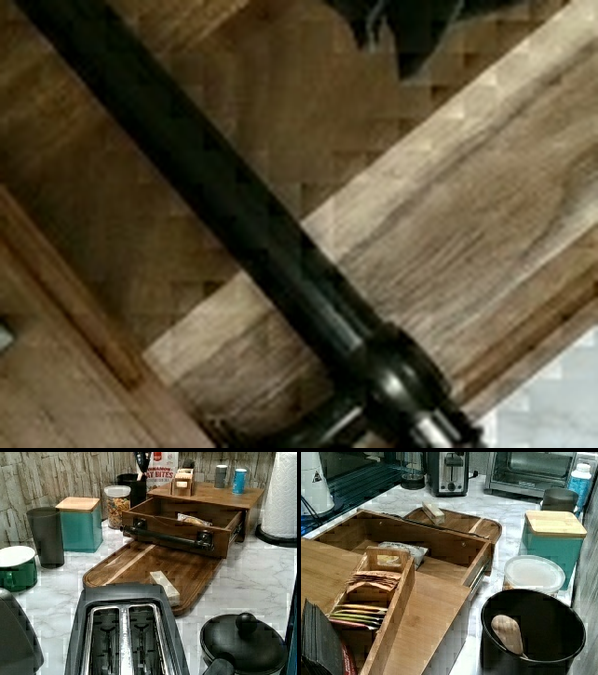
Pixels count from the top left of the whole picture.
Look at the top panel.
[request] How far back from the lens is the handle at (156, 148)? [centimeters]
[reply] 38 centimeters
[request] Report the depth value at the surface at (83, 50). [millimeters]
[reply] 388 millimeters
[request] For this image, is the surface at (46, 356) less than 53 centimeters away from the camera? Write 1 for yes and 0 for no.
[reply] 1
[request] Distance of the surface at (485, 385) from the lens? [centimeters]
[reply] 44 centimeters
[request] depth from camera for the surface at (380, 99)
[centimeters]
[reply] 45 centimeters
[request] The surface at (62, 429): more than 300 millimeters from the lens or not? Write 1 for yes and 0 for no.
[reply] 1
